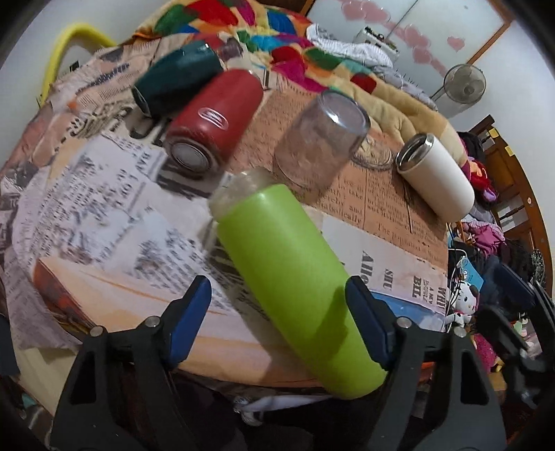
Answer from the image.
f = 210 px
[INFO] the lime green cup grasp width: 6.0 centimetres.
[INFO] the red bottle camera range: 13.8 centimetres.
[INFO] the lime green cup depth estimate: 12.7 centimetres.
